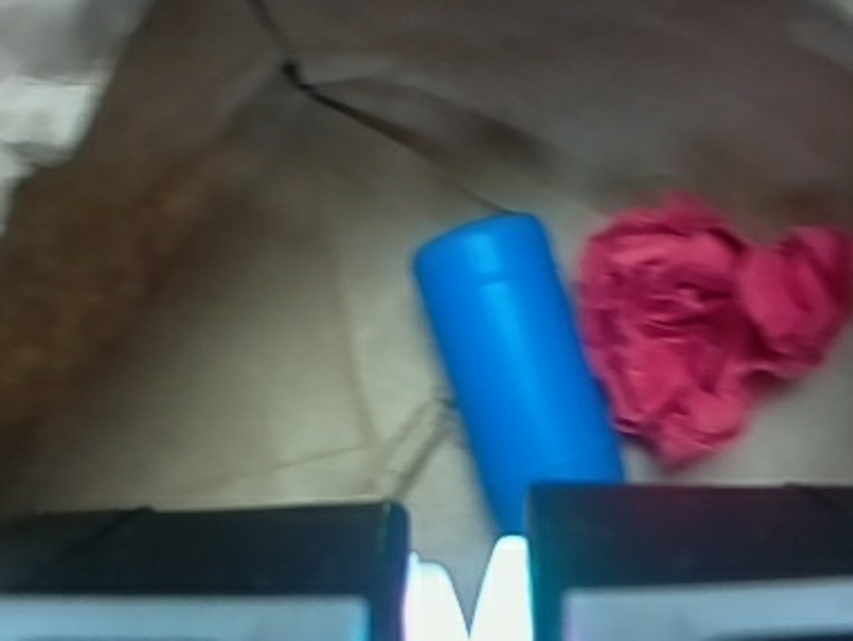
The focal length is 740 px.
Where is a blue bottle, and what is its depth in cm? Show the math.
Pixel: (498, 303)
Edges: (454, 392), (581, 348)
Size in the image = sqrt((581 - 454)^2 + (392 - 348)^2) = 134 px
Real size: about 3.1 cm
Distance from the camera = focal length * real size / size in the image = 740 * 3.1 / 134 = 17.1 cm
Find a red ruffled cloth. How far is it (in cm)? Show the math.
Pixel: (701, 314)
Edges: (580, 307), (820, 362)
Size in the image = sqrt((820 - 580)^2 + (362 - 307)^2) = 246 px
Real size: about 5.4 cm
Distance from the camera = focal length * real size / size in the image = 740 * 5.4 / 246 = 16.2 cm
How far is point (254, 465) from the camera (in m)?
0.192
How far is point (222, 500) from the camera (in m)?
0.190
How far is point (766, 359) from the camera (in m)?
0.157
